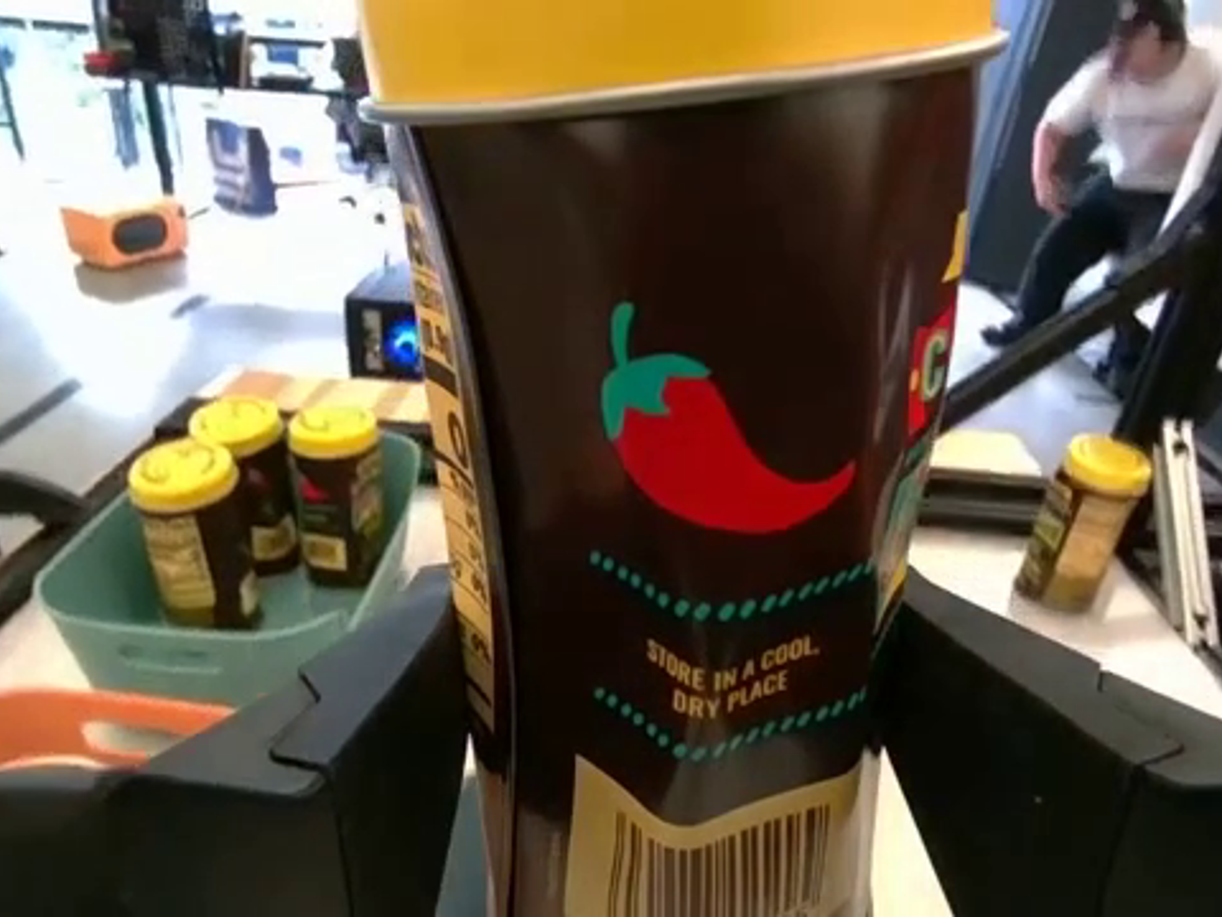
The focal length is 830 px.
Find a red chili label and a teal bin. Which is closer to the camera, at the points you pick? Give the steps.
Red chili label: at (711, 459), depth ≈ 6.6 cm
Teal bin: at (100, 625), depth ≈ 35.4 cm
Depths: 6.6 < 35.4
Answer: red chili label
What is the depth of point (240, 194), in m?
4.053
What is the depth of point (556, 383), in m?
0.066
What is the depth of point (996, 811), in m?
0.074
